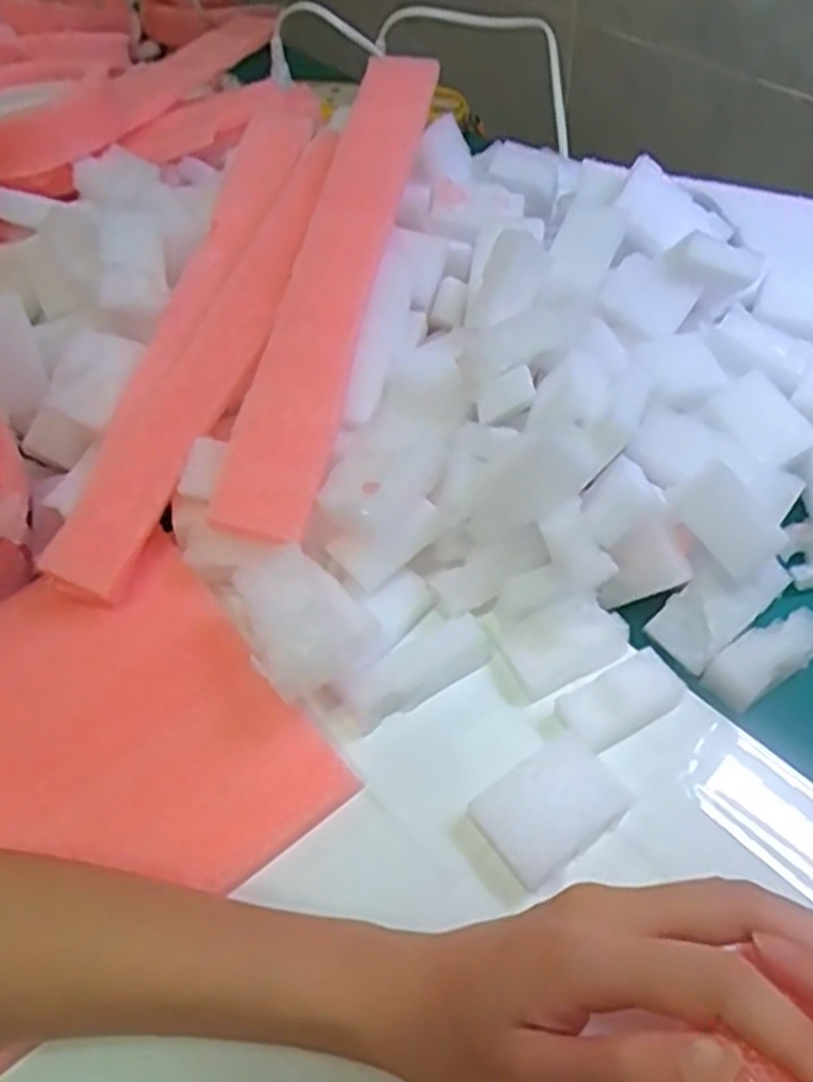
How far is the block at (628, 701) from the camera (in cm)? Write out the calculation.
Edges: (570, 732), (673, 670)
Physical size ~ 4.8 cm
Size in pixels = sqrt((673 - 570)**2 + (732 - 670)**2) = 120 px
Focal length ~ 870 px
Distance = focal length * physical size / size in pixels = 870 * 4.8 / 120 = 34.8 cm
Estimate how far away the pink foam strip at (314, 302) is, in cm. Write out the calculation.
Edges: (410, 58), (249, 537)
Physical size ~ 25.1 cm
Size in pixels = sqrt((410 - 249)**2 + (537 - 58)**2) = 505 px
Distance = focal length * physical size / size in pixels = 870 * 25.1 / 505 = 43.2 cm
